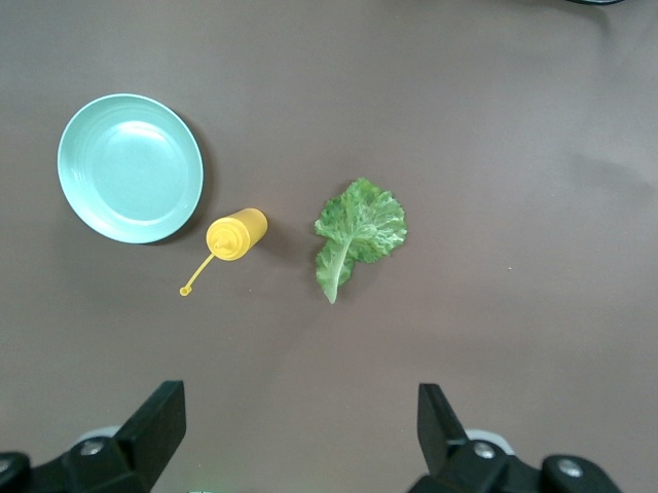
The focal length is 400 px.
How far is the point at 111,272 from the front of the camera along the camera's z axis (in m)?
0.589

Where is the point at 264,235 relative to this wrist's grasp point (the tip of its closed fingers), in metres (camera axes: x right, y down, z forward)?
(-0.086, -0.078, 0.411)

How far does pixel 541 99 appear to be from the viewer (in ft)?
1.748

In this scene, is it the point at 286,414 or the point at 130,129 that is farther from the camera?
the point at 286,414

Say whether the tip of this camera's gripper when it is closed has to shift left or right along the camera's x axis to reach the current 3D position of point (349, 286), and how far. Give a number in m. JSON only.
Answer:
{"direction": "right", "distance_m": 0.036}

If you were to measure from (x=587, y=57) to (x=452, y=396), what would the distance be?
1.695 feet

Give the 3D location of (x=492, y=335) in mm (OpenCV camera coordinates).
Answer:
(242, 131, 595)

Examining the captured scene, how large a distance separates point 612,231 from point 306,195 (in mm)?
439

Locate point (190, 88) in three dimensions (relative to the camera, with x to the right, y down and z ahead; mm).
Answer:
(-192, -217, 538)

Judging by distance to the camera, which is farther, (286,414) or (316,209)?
(286,414)

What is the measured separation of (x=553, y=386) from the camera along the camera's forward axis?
1.998 feet

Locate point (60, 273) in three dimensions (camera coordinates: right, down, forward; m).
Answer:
(-0.407, 0.038, 0.591)

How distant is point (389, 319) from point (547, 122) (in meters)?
0.352

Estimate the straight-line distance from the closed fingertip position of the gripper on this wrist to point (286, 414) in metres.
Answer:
0.508

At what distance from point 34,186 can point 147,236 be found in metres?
0.184

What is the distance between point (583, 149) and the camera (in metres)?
0.544

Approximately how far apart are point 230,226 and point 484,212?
13.90 inches

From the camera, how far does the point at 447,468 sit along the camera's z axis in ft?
0.324

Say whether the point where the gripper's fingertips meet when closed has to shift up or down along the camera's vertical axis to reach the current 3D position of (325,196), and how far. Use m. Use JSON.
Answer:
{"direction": "up", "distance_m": 0.132}

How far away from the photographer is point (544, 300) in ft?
1.915

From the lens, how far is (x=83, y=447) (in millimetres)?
105

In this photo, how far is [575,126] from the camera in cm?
53.8

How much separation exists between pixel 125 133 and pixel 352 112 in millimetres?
312

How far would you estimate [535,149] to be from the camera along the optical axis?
1.787 feet

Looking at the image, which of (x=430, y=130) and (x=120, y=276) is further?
(x=120, y=276)
